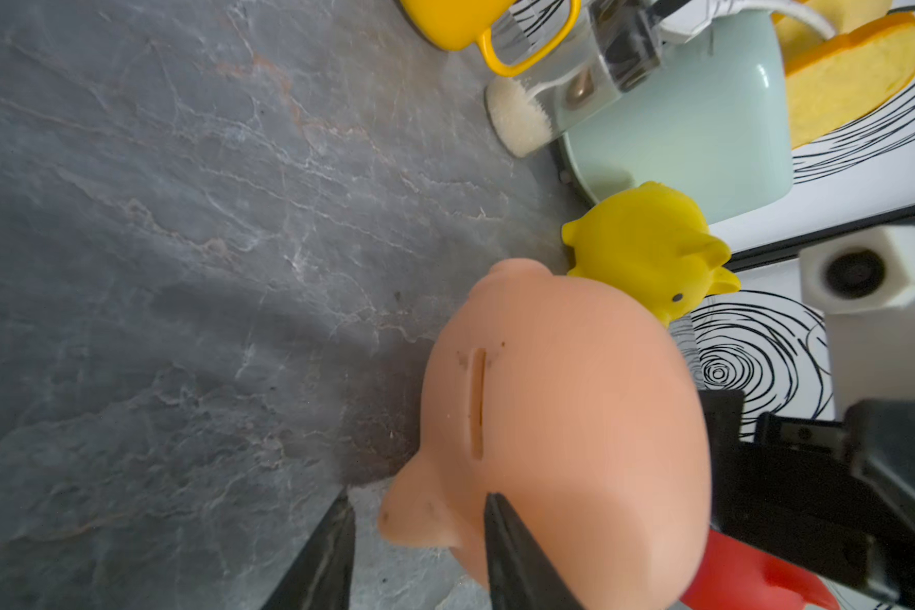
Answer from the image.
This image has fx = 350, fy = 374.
Q1. From the tips of the fingers, how far is it to the pink piggy bank near [564, 414]? No need to be exact.
A1. 5 cm.

Q2. After a 50 cm push forward along its pointing axis, is the end effector still shy of the yellow piggy bank near [643, 243]? Reply YES or NO.
A2. NO.

Q3. how much sideways and how much vertical for the gripper to target the yellow piggy bank near [643, 243]
No need to be exact.
A3. Right by 18 cm / up by 1 cm.

